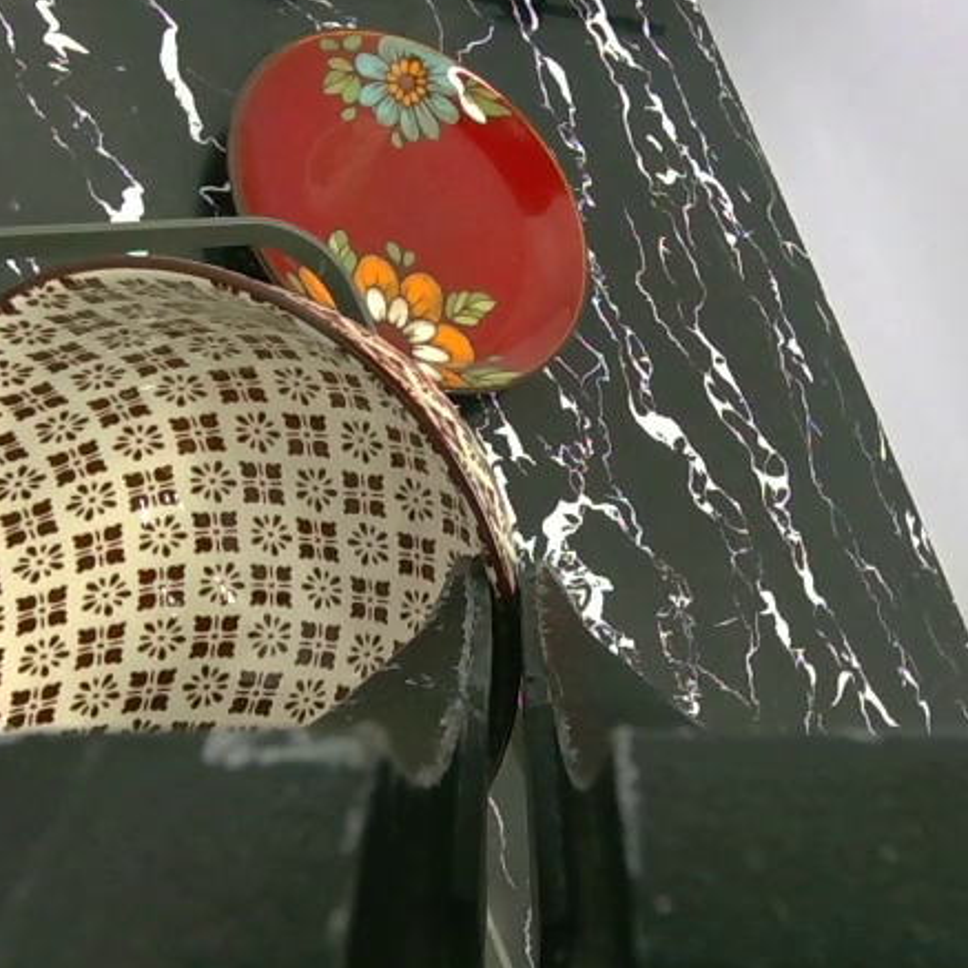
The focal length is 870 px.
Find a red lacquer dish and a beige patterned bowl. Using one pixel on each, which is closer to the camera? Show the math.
Red lacquer dish: at (375, 145), depth ~ 35.3 cm
Beige patterned bowl: at (193, 506), depth ~ 17.9 cm
Compare the depths: 17.9 < 35.3
Closer: beige patterned bowl
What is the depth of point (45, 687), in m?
0.17
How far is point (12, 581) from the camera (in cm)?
16.7
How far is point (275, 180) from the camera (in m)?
0.32
